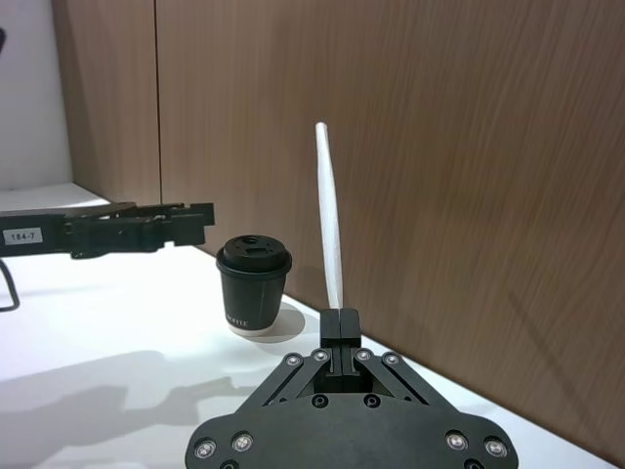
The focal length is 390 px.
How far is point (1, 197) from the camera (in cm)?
80.5
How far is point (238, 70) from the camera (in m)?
0.506
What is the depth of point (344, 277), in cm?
49.2
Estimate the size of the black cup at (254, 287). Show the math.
Physical span ≈ 12.0 cm
Edge pixels: (254, 234), (254, 334)
Span in the image = 334 - 234 = 100 px
